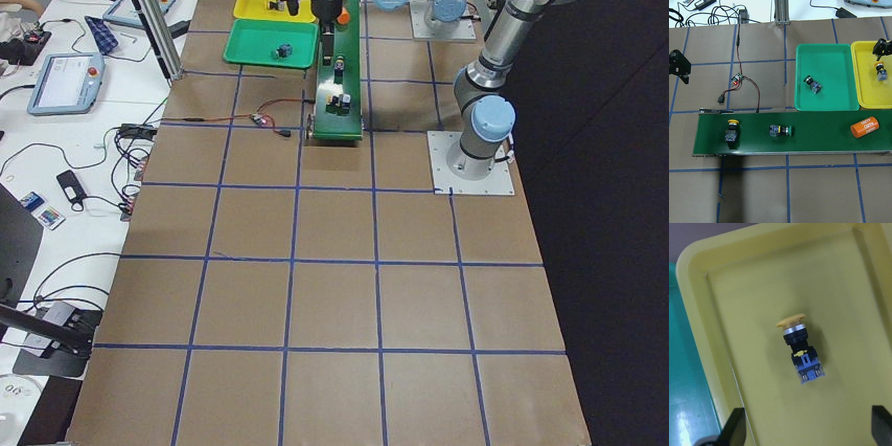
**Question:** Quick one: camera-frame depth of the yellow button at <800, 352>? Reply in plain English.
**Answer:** Roughly 24.6 cm from the viewpoint.

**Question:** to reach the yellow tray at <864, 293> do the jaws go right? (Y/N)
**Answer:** Y

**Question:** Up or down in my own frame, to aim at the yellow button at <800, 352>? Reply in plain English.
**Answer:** Go up.

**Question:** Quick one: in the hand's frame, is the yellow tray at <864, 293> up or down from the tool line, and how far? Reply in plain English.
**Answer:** 9.8 cm up in the wrist view.

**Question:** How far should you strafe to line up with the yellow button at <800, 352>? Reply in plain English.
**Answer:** 0.2 cm left to line up with the yellow button at <800, 352>.

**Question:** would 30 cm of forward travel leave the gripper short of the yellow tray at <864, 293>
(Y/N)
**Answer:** N

